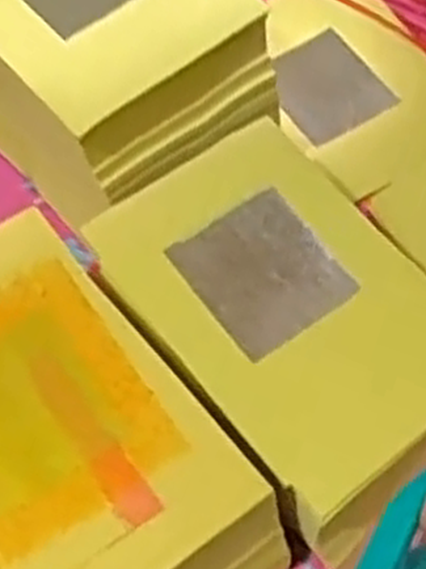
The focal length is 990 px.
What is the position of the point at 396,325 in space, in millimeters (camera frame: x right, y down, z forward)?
(116, 26, 615)

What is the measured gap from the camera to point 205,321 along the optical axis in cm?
64.0

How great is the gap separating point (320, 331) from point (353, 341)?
0.071ft

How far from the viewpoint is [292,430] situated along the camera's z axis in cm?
58.8

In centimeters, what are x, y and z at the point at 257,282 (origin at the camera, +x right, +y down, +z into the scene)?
(3.0, -0.1, 64.6)

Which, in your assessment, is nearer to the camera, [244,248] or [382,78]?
[244,248]

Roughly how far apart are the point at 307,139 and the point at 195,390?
31.8 cm

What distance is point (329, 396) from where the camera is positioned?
595 mm

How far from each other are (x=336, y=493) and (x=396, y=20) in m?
0.483

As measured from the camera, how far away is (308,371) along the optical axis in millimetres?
613

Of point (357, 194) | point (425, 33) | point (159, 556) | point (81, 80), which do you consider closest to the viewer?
point (159, 556)

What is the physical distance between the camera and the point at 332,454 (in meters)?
0.582

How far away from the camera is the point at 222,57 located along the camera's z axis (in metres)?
0.678

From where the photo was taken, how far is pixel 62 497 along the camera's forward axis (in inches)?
21.72

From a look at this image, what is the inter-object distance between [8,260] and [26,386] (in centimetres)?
8.8

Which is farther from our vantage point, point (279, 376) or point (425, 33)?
point (425, 33)

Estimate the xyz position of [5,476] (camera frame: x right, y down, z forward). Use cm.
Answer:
(-11.6, 10.8, 56.2)

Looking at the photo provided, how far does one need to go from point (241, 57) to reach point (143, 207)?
0.124m

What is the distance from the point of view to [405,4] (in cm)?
88.7

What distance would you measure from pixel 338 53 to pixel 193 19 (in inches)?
8.31

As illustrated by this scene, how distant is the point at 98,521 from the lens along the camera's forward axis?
0.546 metres

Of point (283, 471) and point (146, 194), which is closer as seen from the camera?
point (283, 471)

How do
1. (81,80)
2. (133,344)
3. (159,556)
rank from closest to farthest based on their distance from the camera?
(159,556) < (133,344) < (81,80)
